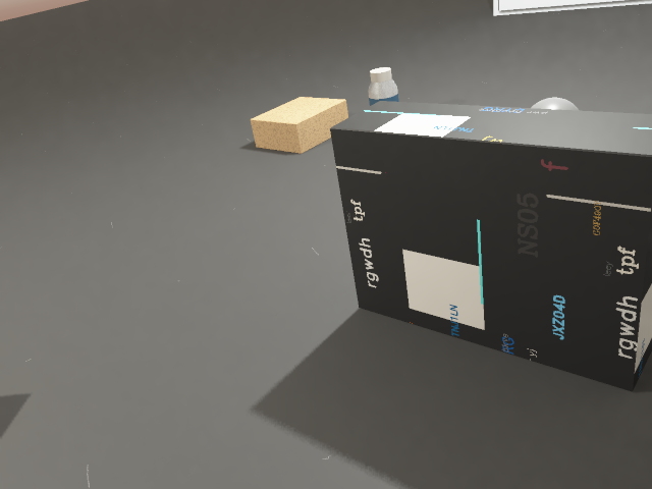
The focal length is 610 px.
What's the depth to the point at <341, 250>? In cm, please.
approximately 59.8 centimetres
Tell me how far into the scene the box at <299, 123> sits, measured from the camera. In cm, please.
approximately 85.1 centimetres
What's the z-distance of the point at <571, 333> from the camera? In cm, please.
approximately 38.5 centimetres
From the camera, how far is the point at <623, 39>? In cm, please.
approximately 114.8 centimetres
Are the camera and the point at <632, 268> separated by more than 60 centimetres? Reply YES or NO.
NO
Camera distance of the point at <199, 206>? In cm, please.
approximately 75.7 centimetres
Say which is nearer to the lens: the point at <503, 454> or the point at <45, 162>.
the point at <503, 454>
